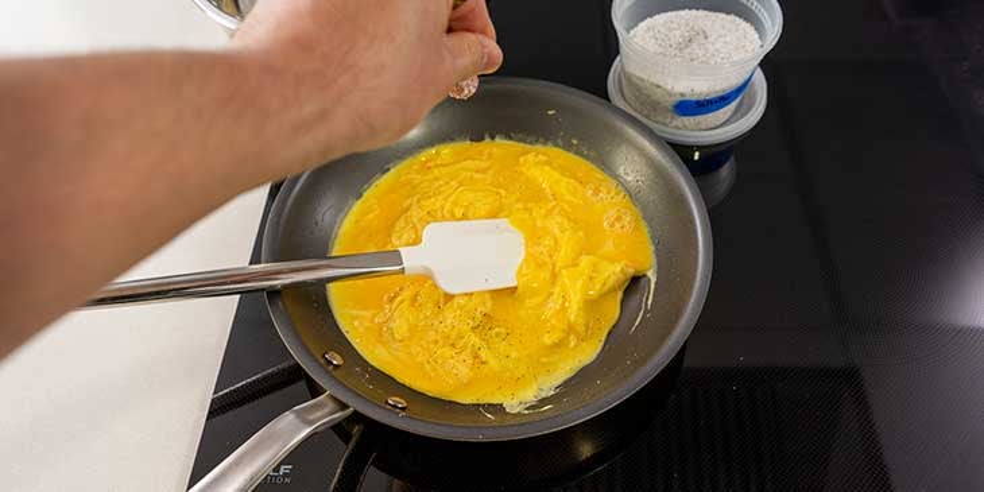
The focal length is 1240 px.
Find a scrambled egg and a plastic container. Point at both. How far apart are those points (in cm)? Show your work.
Scrambled egg: pixel (508, 318), depth ≈ 73.9 cm
Plastic container: pixel (704, 142), depth ≈ 83.7 cm
Gap across the image ≈ 17.5 cm
Depth gap = 83.7 − 73.9 = 9.8 cm
Straight-line distance = √(gap across the image² + depth gap²) = √(17.5² + 9.8²) = 20.1 cm
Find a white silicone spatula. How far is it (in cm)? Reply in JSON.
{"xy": [434, 259], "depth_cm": 73.2}
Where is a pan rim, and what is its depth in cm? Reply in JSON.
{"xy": [535, 425], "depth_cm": 64.6}
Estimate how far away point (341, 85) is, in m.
0.581
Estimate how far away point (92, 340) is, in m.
0.771
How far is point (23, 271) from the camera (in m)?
0.477
